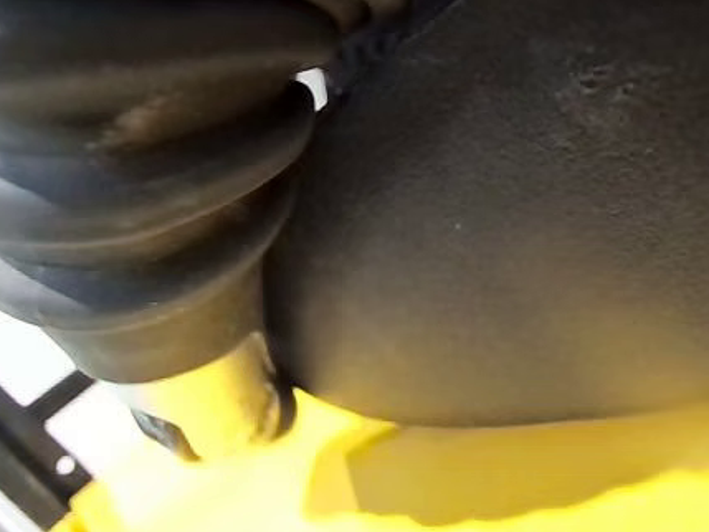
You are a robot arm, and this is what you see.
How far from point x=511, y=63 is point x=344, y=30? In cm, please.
2 cm
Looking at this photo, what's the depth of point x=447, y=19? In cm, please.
6 cm
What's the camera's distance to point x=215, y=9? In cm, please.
5 cm
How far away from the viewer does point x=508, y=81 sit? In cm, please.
6 cm
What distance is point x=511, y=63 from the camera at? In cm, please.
6 cm
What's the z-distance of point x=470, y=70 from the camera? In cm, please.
6 cm
